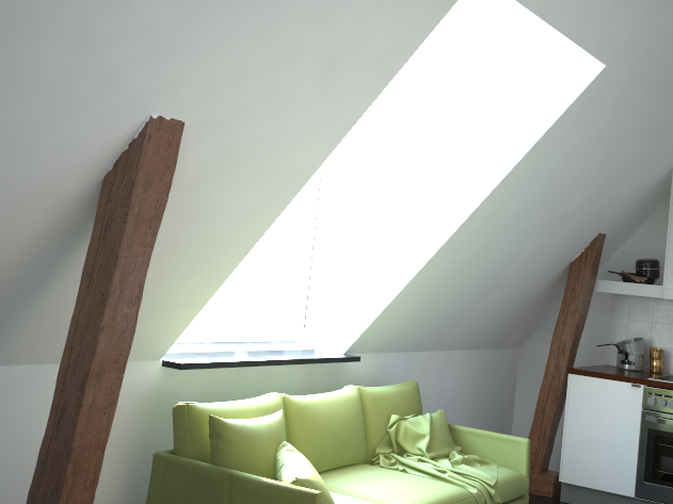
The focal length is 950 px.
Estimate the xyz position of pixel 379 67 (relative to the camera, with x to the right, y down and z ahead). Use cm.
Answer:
(16, -70, 356)

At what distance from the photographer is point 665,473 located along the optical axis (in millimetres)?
6028

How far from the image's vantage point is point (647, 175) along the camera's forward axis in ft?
20.4

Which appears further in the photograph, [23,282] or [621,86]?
[621,86]

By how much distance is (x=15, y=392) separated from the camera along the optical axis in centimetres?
367

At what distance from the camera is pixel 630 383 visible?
619 cm

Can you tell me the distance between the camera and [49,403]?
3.80 metres

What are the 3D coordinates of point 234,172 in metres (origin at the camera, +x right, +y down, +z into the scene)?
(-0.38, -0.30, 3.53)

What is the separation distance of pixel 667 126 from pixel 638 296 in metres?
1.63

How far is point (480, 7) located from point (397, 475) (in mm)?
2279

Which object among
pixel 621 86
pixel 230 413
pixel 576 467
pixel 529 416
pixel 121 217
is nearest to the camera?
pixel 121 217

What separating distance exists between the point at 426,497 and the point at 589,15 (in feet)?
7.58

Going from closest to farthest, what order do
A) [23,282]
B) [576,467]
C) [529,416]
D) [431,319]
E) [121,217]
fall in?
[121,217] → [23,282] → [431,319] → [576,467] → [529,416]

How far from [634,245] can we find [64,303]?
473 centimetres

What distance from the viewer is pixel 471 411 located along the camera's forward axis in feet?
22.4

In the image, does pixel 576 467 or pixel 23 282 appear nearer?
pixel 23 282

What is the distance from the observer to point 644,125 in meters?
5.53

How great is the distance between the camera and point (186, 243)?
146 inches

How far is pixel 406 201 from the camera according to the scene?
5263 millimetres

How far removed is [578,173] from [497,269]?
81cm

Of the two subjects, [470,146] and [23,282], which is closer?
[23,282]

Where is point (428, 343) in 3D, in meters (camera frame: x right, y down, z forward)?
(0.60, 0.59, 6.14)

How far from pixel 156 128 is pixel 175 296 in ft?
3.45
